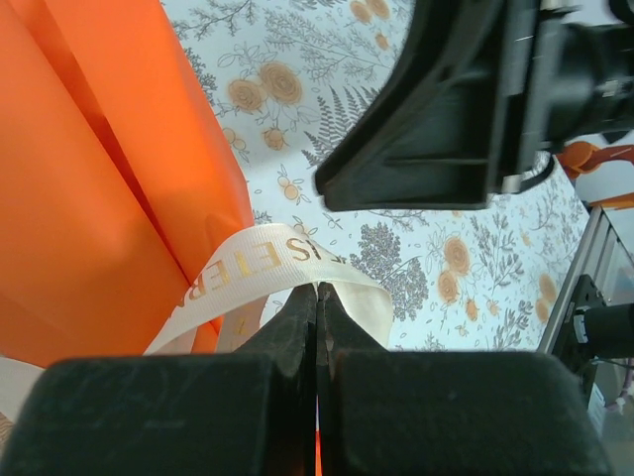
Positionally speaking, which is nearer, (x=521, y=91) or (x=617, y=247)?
(x=521, y=91)

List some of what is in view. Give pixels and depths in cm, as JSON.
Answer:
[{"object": "sheer cream ribbon", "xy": [260, 262], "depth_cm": 13.4}]

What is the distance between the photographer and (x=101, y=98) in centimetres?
15.1

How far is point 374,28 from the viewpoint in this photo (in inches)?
16.97

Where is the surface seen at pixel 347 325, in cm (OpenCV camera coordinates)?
(0.8, 2.2, 9.7)

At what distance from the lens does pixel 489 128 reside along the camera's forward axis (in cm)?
17.4

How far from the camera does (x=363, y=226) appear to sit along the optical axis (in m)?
0.328

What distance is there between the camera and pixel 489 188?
18.6 centimetres

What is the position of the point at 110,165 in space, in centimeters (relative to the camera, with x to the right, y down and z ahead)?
(-7.7, -2.8, 14.7)

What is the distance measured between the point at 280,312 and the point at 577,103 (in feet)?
0.578

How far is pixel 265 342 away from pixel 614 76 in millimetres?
205

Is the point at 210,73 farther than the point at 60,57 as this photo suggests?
Yes

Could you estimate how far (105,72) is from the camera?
15.3 centimetres

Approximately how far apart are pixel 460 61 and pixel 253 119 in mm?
172

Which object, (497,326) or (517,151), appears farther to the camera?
(497,326)

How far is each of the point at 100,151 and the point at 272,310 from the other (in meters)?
0.148

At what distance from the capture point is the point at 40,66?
130 millimetres

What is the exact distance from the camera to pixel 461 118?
18.0cm
